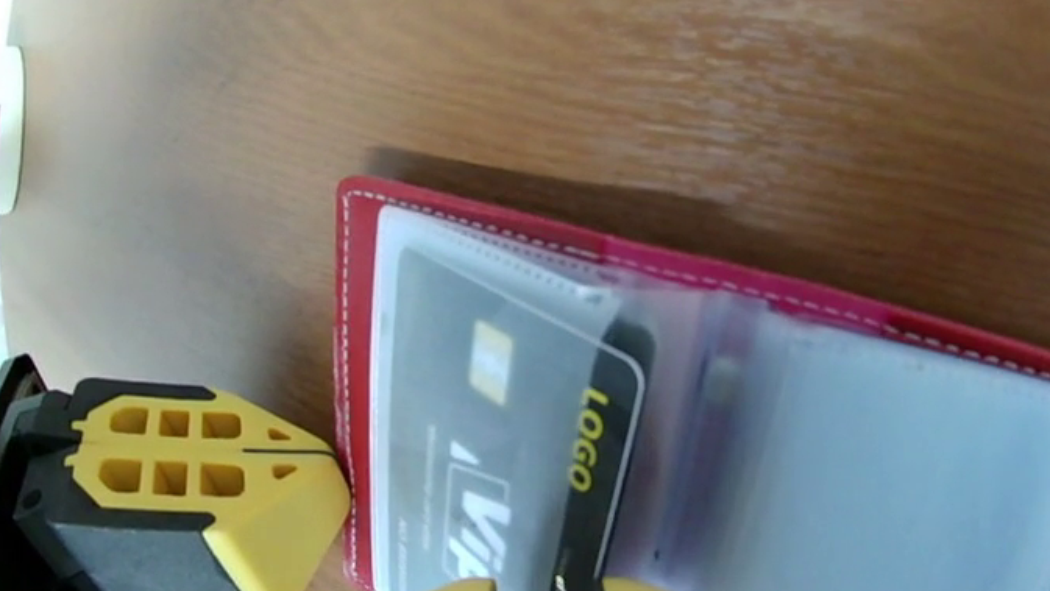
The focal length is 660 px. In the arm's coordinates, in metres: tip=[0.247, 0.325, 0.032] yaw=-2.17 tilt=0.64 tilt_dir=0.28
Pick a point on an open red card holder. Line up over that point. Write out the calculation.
Open red card holder: pixel (358, 396)
Spot straight below the gripper: (601, 569)
Error right in the image ≈ -0.062 m
Error up in the image ≈ 0.016 m
Image right, in the arm's axes = (cos(yaw), sin(yaw)) = (cos(-2.17), sin(-2.17)) = (-0.564, -0.826)
Image up, in the arm's axes = (-sin(yaw), cos(yaw)) = (0.826, -0.564)
Move = error right · image right + error up · image up = -0.062 · (-0.564, -0.826) + 0.016 · (0.826, -0.564) = (0.048, 0.042) m
Target = tip + move = (0.247, 0.325) + (0.048, 0.042) = (0.295, 0.367) m
Length of the move = √(0.048² + 0.042²) = 0.064 m
Lined up before moving (within 0.02 m)? 0.064 ≥ 0.02, so no
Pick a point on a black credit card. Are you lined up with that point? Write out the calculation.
Black credit card: pixel (487, 443)
Spot straight below the gripper: (601, 569)
Error right in the image ≈ -0.023 m
Error up in the image ≈ 0.016 m
Image right, in the arm's axes = (cos(yaw), sin(yaw)) = (cos(-2.17), sin(-2.17)) = (-0.564, -0.826)
Image up, in the arm's axes = (-sin(yaw), cos(yaw)) = (0.826, -0.564)
Move = error right · image right + error up · image up = -0.023 · (-0.564, -0.826) + 0.016 · (0.826, -0.564) = (0.026, 0.010) m
Target = tip + move = (0.247, 0.325) + (0.026, 0.010) = (0.273, 0.335) m
Length of the move = √(0.026² + 0.010²) = 0.028 m
Lined up (within 0.02 m)? 0.028 ≥ 0.02, so no
